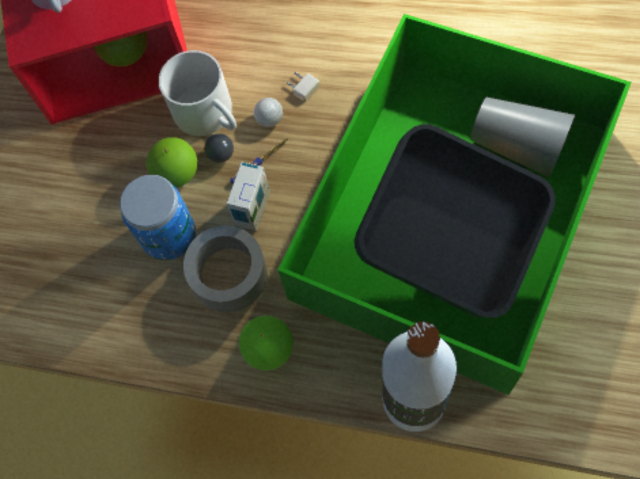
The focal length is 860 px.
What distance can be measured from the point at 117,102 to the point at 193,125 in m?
0.14

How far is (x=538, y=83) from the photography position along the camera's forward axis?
46.37 inches

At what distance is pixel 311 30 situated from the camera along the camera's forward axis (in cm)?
130.9

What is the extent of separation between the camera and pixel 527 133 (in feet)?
3.71

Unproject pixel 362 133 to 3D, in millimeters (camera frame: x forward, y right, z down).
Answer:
(1178, 57, -145)

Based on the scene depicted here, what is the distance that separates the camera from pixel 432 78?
1.26 meters

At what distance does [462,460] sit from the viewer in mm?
1839

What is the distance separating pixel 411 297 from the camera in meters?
1.14

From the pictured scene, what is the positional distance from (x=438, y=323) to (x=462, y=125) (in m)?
0.29

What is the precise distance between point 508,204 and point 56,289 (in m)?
0.62

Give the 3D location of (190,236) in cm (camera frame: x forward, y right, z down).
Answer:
(117.2, -17.7, -0.4)

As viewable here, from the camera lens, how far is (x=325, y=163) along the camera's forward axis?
1.23 meters

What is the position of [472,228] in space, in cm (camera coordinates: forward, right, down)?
(107.2, 18.4, -1.4)

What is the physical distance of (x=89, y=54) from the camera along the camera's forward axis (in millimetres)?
1313

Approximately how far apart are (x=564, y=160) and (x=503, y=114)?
121 mm

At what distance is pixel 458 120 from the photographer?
1.23 metres
